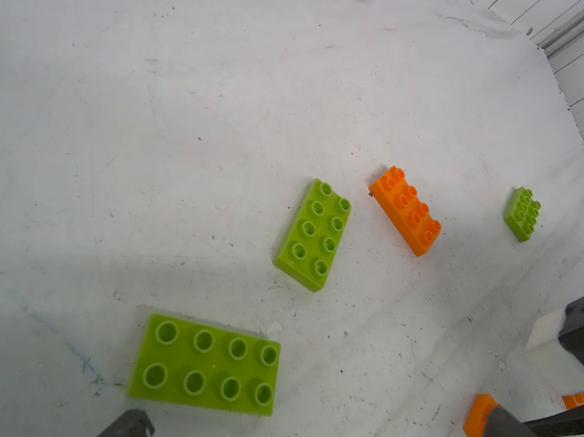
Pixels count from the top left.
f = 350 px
Which is more close to camera, the orange brick at (395, 194) or the lime-green studded plastic brick at (209, 367)? -> lime-green studded plastic brick
Compute the real length of the lime-green studded plastic brick at (209, 367). Answer in cm. Just the number. -> 6.2
Please estimate how far the lime-green studded blade brick at (524, 209) lies from the lime-green studded plastic brick at (209, 367). Answer in cm. Just the number. -> 36.0
Let me know the depth of the lime-green studded blade brick at (524, 209). Answer in cm. Just the number. -> 37.1
